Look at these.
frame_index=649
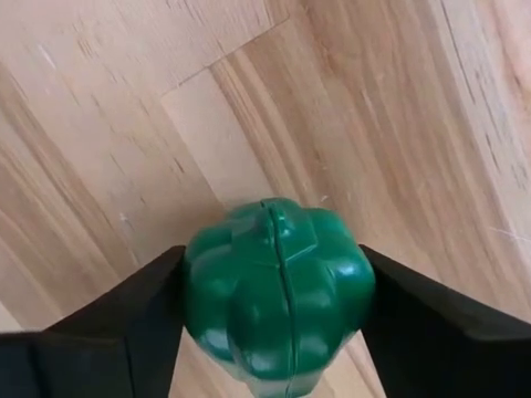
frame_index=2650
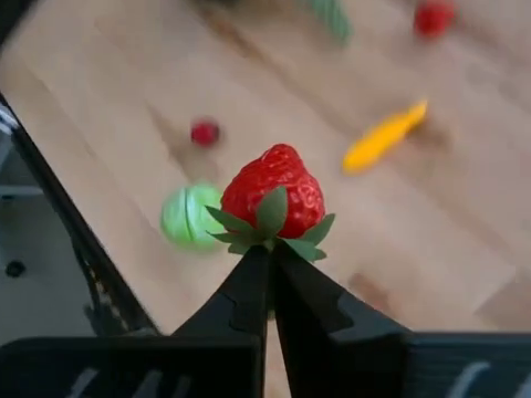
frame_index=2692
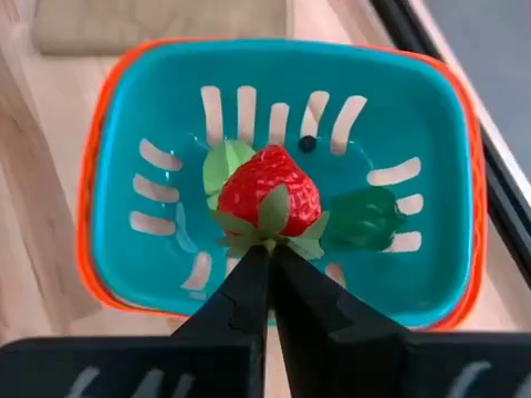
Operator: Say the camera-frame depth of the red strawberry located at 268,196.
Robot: roughly 10.8cm
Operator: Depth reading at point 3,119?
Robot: roughly 29.5cm
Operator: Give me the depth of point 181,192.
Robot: roughly 29.2cm
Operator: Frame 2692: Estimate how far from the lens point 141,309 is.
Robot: roughly 18.7cm
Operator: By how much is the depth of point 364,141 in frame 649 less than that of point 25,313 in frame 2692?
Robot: 15.7cm
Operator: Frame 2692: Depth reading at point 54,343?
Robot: roughly 3.4cm
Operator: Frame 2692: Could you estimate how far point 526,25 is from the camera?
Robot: roughly 108.9cm
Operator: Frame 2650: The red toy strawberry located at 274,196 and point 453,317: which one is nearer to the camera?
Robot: the red toy strawberry located at 274,196
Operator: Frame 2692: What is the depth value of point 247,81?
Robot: roughly 24.0cm
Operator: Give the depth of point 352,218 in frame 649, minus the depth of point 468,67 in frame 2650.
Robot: -12.8cm
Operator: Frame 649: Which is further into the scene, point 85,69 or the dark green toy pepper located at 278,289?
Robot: point 85,69
